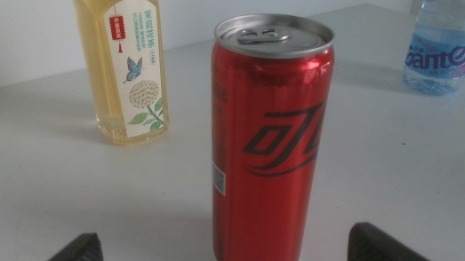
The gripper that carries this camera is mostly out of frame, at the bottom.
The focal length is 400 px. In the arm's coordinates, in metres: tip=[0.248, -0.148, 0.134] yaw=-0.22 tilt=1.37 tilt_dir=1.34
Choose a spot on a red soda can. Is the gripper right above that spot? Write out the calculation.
Red soda can: pixel (272, 50)
Going straight down, the gripper lands: below the image
Gap right in the image ~ 0.019 m
Gap up in the image ~ 0.079 m
Image right, in the arm's axes = (cos(yaw), sin(yaw)) = (cos(-0.22), sin(-0.22)) = (0.976, -0.218)
Image up, in the arm's axes = (-sin(yaw), cos(yaw)) = (0.218, 0.976)
Move = gap right * image right + gap up * image up = 0.019 * (0.976, -0.218) + 0.079 * (0.218, 0.976) = (0.036, 0.073) m
Target = tip + move = (0.248, -0.148) + (0.036, 0.073) = (0.284, -0.075) m
Distance to move = sqrt(0.036**2 + 0.073**2) = 0.081 m
Lined up (within 0.02 m)? 0.081 >= 0.02, so no
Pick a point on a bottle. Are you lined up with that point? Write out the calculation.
Bottle: pixel (452, 14)
Going straight down, the gripper lands: below the image
Gap right in the image ~ 0.236 m
Gap up in the image ~ 0.327 m
Image right, in the arm's axes = (cos(yaw), sin(yaw)) = (cos(-0.22), sin(-0.22)) = (0.976, -0.218)
Image up, in the arm's axes = (-sin(yaw), cos(yaw)) = (0.218, 0.976)
Move = gap right * image right + gap up * image up = 0.236 * (0.976, -0.218) + 0.327 * (0.218, 0.976) = (0.302, 0.268) m
Target = tip + move = (0.248, -0.148) + (0.302, 0.268) = (0.550, 0.120) m
Distance to move = sqrt(0.302**2 + 0.268**2) = 0.404 m
Lined up (within 0.02 m)? 0.404 >= 0.02, so no
